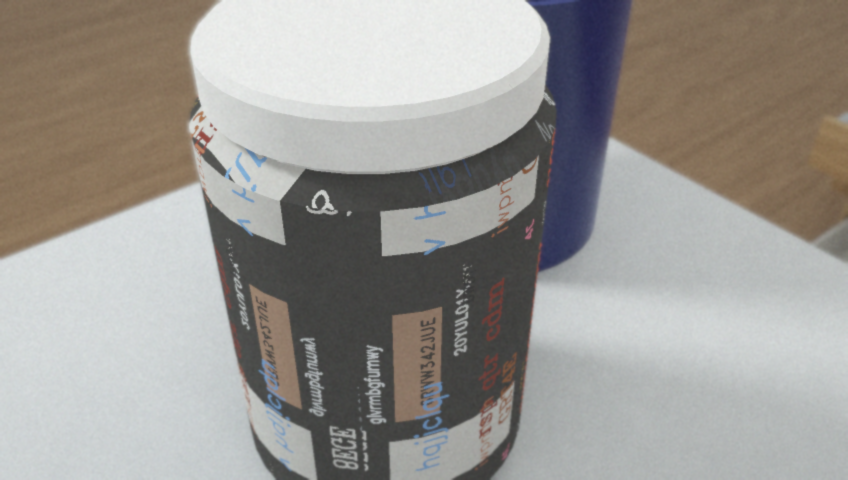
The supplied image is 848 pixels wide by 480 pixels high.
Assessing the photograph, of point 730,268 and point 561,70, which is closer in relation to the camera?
point 561,70

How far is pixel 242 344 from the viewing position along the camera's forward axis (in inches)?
8.05

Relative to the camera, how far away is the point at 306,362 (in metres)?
0.188

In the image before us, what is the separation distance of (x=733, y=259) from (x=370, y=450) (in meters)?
0.185

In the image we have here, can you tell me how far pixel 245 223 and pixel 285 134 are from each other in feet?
0.085

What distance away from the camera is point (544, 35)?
0.175 m

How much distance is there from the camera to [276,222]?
0.164m

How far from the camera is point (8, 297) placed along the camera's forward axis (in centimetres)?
30.3

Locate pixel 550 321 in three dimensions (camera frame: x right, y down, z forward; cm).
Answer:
(4.6, 3.0, 29.4)

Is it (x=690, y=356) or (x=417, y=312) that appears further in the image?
(x=690, y=356)

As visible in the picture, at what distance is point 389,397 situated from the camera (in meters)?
0.192

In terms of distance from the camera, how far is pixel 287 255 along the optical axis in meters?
0.169

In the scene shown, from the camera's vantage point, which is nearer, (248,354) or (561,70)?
(248,354)

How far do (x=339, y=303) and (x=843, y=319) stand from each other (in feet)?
0.689

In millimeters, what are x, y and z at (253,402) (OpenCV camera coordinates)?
(-46, 44, 219)

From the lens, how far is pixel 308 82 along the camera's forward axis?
0.156m

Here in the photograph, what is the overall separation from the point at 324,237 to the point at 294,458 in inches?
3.21

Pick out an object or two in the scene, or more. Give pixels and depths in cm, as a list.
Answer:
- jar [376, 225]: 15.9 cm
